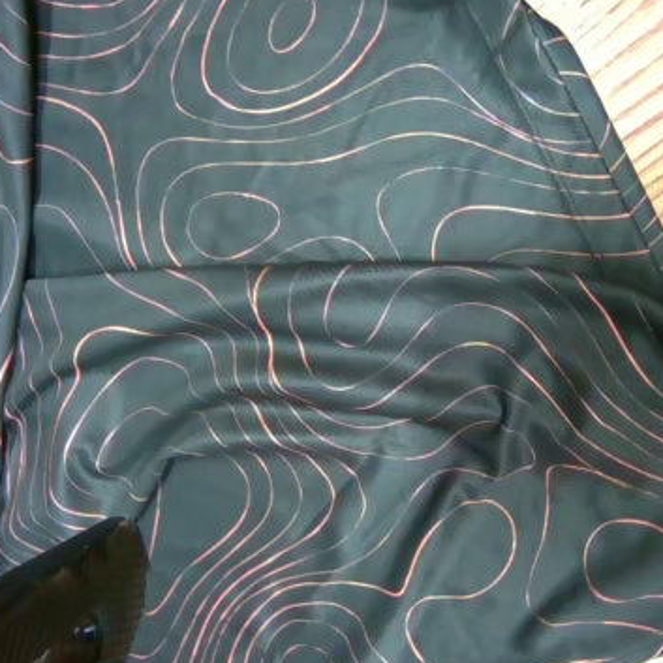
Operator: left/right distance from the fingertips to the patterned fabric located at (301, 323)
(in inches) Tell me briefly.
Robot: Probably 2.1 in to the left.
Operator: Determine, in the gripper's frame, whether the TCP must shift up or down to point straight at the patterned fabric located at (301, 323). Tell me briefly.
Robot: It's down in the gripper's frame.
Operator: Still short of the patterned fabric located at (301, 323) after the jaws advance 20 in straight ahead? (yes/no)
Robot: No
